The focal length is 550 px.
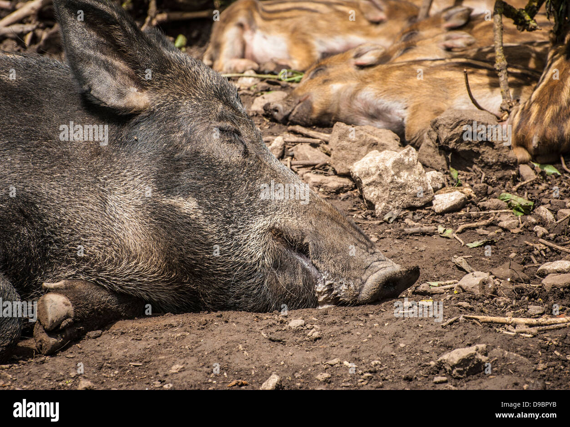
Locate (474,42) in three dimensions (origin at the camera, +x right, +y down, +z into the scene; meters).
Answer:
(1.92, -1.74, 5.54)

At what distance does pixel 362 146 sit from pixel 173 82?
173 cm

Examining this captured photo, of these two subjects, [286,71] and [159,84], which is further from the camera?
[286,71]

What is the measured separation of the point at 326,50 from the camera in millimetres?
7090

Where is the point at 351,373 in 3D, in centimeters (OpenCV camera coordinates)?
(27, 66, 226)

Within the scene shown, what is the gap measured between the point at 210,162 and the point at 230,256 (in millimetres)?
521

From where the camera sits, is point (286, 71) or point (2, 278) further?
point (286, 71)

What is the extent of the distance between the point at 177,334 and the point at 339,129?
2.42 metres

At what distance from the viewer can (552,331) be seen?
8.07 feet

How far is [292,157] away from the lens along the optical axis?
4.71 meters

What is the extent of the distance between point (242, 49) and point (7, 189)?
494 cm

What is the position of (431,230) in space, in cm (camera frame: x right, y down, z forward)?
(98, 11, 366)

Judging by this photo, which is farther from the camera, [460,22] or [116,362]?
[460,22]

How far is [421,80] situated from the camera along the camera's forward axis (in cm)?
499

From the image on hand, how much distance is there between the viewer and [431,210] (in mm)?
3903

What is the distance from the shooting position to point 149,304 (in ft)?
9.98

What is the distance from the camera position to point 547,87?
422cm

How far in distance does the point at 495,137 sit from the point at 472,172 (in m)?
0.31

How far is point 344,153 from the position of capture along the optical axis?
4352 mm

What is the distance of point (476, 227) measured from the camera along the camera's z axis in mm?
3645

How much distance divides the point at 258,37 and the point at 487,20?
286 centimetres
